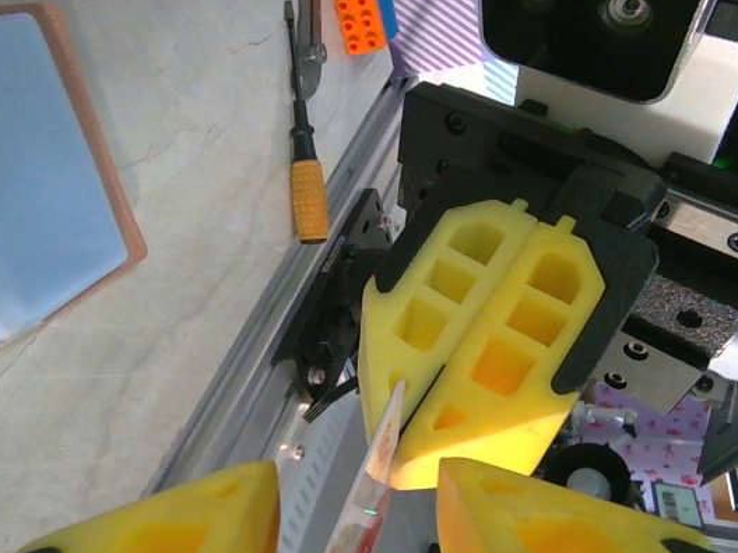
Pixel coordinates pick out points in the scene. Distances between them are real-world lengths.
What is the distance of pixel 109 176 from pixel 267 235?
0.131m

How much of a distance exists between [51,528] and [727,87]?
25.5 centimetres

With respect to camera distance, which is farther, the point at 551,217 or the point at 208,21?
the point at 208,21

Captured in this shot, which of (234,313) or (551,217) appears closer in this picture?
(551,217)

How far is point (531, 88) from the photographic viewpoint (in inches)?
6.00

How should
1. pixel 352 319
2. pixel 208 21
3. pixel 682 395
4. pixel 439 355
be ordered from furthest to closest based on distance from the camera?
pixel 352 319 → pixel 208 21 → pixel 682 395 → pixel 439 355

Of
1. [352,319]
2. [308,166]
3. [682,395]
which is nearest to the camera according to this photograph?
[682,395]

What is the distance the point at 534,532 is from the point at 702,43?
0.103 metres

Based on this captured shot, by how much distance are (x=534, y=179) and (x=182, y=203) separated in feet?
0.628

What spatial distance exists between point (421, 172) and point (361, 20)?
12.76 inches

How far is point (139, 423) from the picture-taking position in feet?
0.798

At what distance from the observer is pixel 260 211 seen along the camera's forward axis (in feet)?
1.102

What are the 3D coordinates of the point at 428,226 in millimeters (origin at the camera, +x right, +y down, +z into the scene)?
(14, -12, 129)

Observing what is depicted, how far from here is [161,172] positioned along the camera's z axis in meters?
0.258

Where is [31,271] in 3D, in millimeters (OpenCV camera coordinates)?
(-116, -2, 184)

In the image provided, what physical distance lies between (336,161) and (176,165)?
18.7 cm

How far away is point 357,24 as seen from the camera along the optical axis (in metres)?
0.440

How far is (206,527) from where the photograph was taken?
68 mm

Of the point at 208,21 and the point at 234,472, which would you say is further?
the point at 208,21

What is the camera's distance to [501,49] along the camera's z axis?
0.126m

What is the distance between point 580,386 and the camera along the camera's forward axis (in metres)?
0.106

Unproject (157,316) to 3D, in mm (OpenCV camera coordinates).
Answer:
(-99, 19, 254)

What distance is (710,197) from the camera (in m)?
0.136
